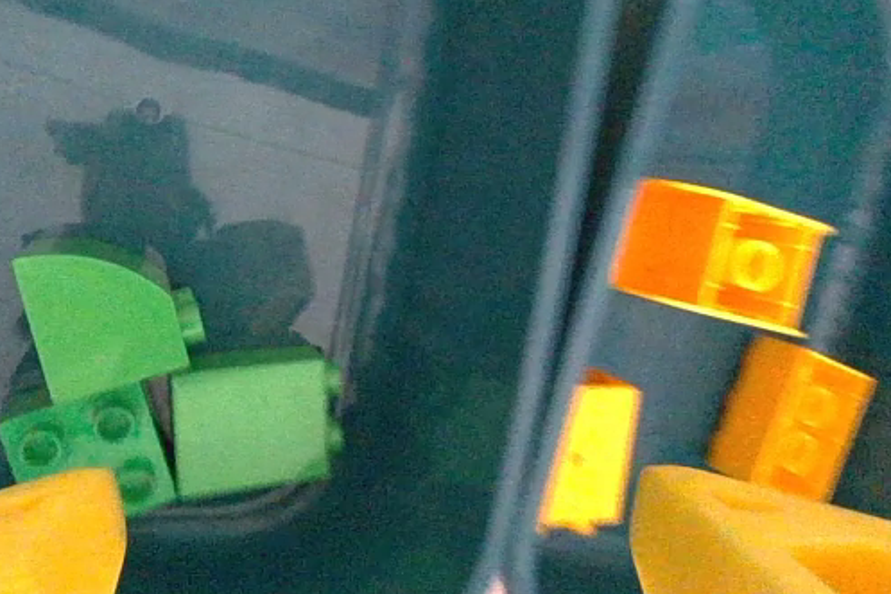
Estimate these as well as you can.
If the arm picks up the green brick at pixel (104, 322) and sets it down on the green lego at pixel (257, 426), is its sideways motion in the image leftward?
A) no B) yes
A
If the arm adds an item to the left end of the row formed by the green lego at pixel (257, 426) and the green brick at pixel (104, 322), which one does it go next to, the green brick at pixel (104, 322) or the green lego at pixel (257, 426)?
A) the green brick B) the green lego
A
